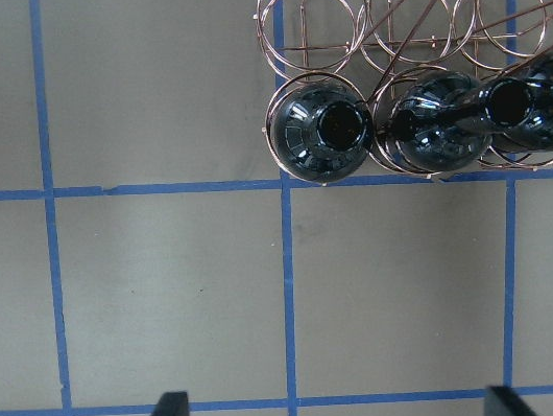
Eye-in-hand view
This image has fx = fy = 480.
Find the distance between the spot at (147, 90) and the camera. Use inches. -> 19.6
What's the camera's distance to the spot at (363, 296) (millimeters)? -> 509
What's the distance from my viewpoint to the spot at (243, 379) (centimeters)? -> 52.2
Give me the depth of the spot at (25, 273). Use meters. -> 0.518
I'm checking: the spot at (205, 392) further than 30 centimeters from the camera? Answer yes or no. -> yes
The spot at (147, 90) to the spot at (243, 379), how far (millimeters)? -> 320
